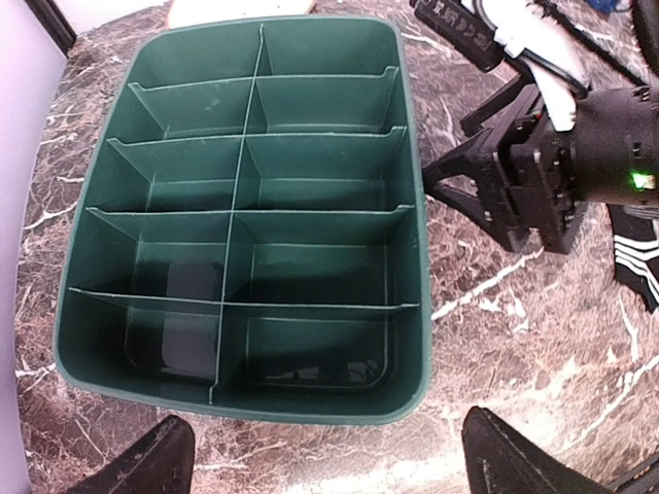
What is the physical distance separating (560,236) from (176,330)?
10.42 inches

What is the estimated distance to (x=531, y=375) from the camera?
0.797 feet

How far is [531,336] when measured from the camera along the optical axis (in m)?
0.253

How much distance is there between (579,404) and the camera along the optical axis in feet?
0.755

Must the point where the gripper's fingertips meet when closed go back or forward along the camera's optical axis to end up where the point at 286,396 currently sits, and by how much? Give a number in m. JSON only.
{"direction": "forward", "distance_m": 0.124}

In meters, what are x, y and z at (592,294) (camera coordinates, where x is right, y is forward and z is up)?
(0.252, 0.259, -0.043)

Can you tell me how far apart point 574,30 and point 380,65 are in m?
0.189

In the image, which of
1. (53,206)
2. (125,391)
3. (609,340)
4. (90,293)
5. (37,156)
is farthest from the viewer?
(37,156)

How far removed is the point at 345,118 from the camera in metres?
0.298

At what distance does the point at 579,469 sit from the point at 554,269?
0.616 ft

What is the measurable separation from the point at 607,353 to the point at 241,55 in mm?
435

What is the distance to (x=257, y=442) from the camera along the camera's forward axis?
0.239m

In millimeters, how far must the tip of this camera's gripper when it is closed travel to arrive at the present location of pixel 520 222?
133

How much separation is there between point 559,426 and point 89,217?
40.5 cm

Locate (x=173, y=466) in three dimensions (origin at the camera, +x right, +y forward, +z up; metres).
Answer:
(-0.041, 0.079, -0.060)

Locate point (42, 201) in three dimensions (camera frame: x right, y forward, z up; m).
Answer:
(-0.318, 0.316, 0.054)

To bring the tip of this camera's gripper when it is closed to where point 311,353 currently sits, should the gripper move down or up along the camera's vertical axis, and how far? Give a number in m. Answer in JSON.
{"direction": "down", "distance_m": 0.023}

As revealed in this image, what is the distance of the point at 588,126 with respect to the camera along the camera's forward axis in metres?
0.120

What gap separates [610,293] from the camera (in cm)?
25.8

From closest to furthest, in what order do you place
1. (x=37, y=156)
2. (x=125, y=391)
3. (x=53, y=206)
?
1. (x=125, y=391)
2. (x=53, y=206)
3. (x=37, y=156)

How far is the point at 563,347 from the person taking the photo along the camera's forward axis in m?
0.247

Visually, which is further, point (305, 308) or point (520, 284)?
point (520, 284)

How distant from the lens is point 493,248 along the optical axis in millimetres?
277

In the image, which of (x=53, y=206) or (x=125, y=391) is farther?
(x=53, y=206)

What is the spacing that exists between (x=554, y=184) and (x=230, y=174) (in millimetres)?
239

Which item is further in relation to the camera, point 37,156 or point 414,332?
point 37,156

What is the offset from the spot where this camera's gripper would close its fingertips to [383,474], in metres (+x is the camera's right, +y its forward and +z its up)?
(0.045, 0.134, -0.117)
